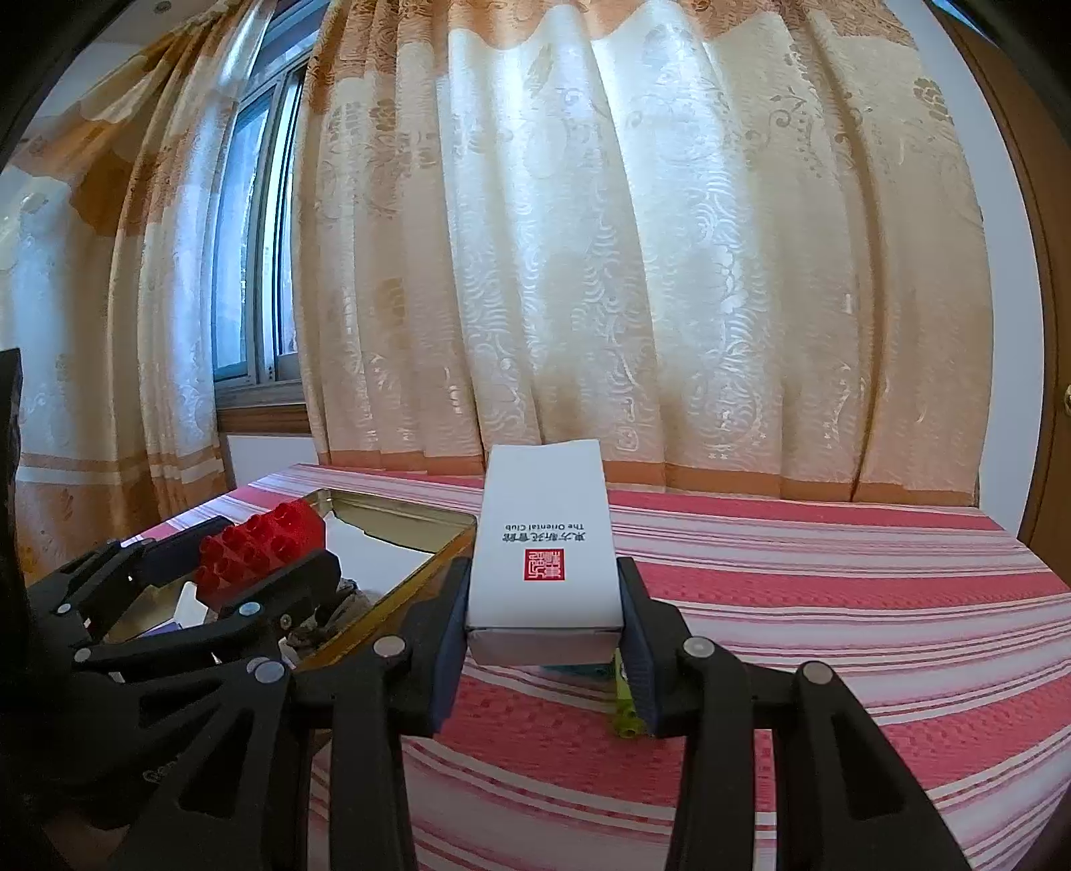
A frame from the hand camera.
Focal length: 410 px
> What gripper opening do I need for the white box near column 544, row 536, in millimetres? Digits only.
40
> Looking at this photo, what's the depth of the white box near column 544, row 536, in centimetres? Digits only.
11.8
